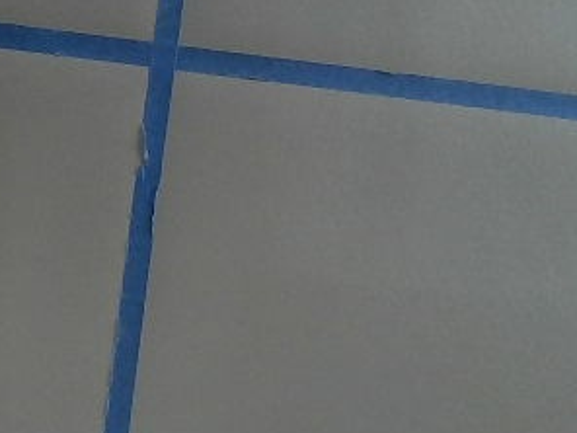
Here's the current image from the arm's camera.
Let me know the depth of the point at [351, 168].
37.1 cm

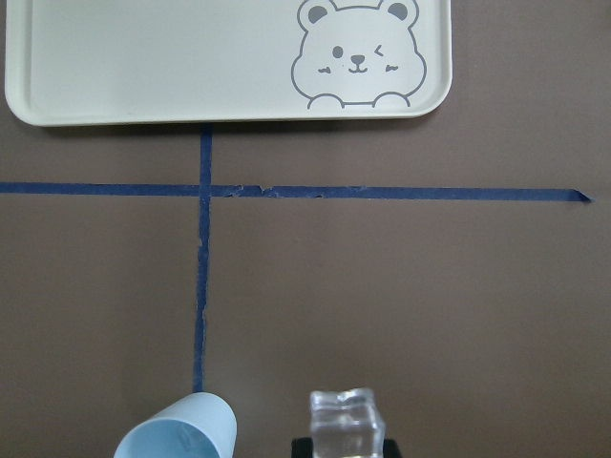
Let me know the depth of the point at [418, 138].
36.8 cm

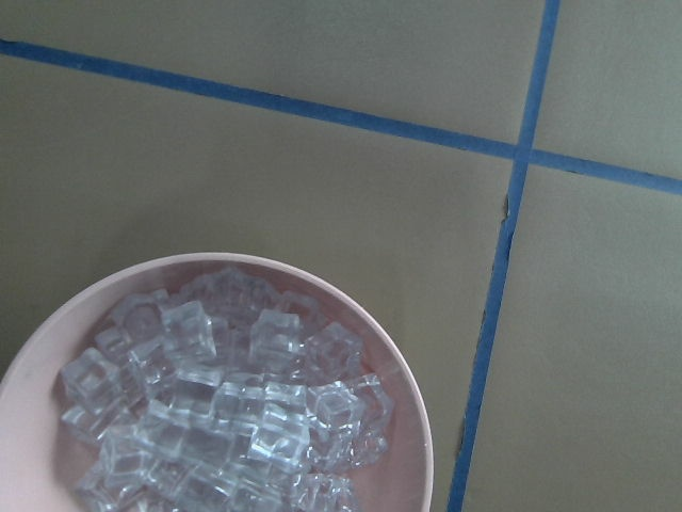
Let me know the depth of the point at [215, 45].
31.8 cm

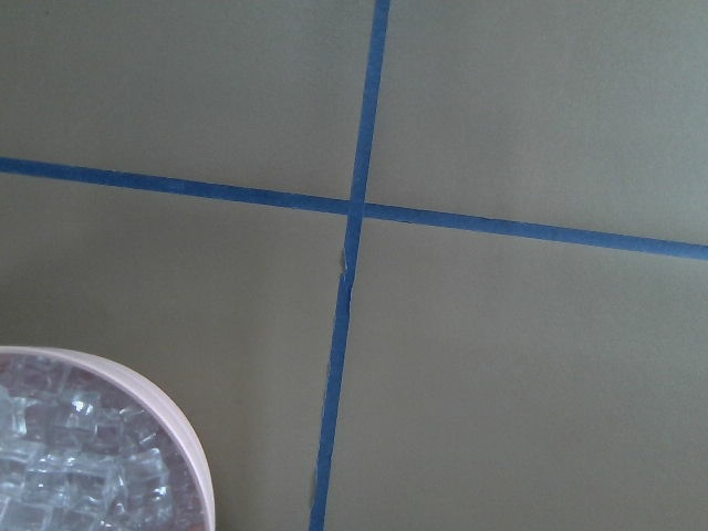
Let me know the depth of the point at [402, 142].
34.8 cm

